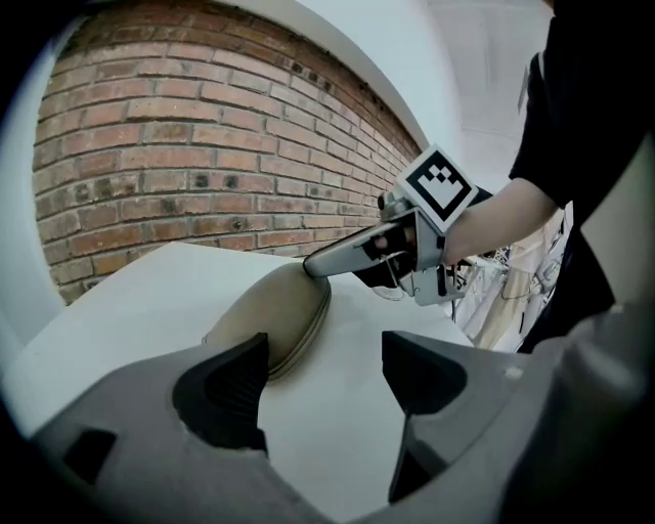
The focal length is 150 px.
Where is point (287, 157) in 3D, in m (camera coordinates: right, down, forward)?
(-0.131, -0.328, 0.429)

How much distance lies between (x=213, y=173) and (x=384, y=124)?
34.46 inches

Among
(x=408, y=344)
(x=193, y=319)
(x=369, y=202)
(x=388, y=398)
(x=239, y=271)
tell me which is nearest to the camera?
(x=408, y=344)

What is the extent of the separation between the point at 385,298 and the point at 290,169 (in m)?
0.471

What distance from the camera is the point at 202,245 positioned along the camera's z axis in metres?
0.357

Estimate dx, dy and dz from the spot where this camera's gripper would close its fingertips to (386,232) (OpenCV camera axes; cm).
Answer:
(4.7, -7.9, 2.9)

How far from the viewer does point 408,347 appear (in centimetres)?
6.0

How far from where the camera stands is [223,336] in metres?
0.086

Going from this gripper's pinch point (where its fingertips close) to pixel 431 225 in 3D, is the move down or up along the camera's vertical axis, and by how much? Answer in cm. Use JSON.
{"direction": "up", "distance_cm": 8.4}

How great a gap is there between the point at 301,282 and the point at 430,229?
12.9 cm

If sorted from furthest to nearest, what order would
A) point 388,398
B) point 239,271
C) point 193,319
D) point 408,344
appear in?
1. point 239,271
2. point 193,319
3. point 388,398
4. point 408,344

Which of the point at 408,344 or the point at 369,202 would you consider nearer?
the point at 408,344

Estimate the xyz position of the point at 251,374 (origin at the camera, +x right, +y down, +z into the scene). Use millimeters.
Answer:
(-38, 56, 61)

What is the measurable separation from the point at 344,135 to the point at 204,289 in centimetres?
70.4

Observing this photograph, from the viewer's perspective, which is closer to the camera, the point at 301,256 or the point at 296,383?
the point at 296,383

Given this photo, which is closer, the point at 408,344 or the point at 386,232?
the point at 408,344

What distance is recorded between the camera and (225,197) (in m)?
0.357

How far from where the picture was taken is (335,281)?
0.278 m

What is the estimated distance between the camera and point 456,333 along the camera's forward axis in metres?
0.191

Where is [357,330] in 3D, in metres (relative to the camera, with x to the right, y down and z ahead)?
(0.036, 0.087, 0.180)

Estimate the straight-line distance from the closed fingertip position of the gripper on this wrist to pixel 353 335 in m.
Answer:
0.075

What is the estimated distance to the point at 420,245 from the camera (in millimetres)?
126

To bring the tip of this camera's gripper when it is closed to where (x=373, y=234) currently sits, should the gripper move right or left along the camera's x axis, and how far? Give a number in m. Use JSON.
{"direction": "right", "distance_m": 0.033}

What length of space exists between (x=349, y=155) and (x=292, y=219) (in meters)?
0.390

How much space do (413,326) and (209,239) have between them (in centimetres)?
51.0

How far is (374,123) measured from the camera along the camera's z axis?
0.610 metres

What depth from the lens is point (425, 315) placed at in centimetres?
22.5
